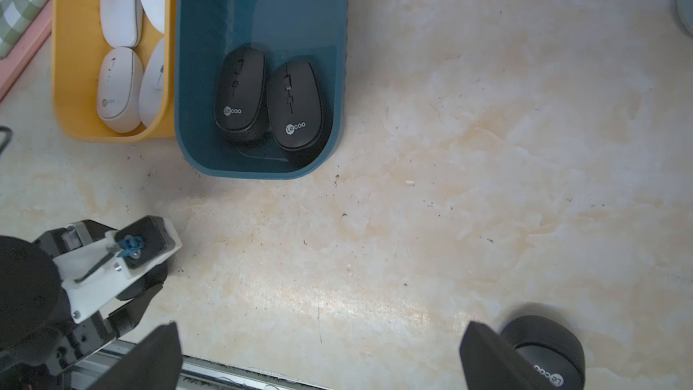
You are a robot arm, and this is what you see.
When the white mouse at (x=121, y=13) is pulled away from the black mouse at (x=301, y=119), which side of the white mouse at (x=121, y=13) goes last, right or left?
Right.
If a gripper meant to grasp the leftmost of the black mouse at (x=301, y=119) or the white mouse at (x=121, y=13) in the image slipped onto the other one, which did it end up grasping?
The black mouse.
